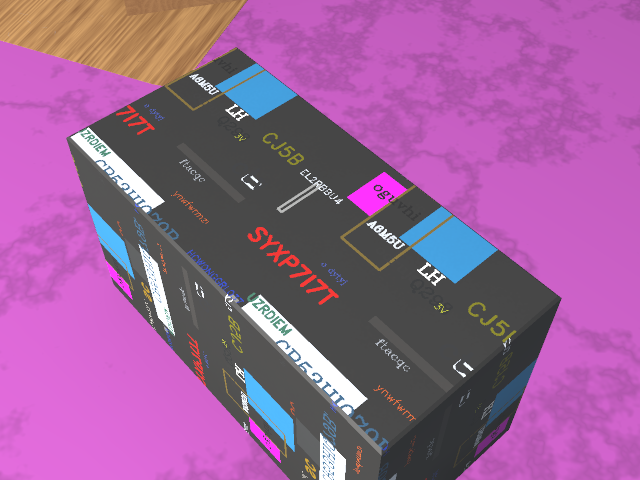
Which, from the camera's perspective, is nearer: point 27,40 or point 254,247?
point 254,247

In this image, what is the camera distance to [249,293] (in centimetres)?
19.9

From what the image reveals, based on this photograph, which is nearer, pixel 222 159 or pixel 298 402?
pixel 298 402

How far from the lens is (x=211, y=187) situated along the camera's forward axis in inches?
8.65

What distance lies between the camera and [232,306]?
19.8 cm

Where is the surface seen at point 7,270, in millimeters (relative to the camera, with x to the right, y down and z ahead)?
(-109, 11, 291)

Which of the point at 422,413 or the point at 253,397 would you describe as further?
the point at 253,397

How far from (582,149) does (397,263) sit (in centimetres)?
15.6

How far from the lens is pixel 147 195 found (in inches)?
8.58

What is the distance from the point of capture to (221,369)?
0.775ft

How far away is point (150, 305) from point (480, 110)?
162mm

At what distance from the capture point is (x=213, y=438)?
252 millimetres

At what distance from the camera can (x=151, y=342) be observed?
0.896 feet

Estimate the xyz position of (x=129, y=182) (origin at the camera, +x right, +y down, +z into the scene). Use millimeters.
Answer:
(-50, -15, 221)

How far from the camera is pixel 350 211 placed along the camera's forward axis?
21.5 centimetres

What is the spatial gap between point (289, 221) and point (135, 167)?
0.046m

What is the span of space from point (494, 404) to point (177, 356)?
105 mm

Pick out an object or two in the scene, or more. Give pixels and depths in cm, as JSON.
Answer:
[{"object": "box", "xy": [309, 279], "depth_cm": 20.1}]
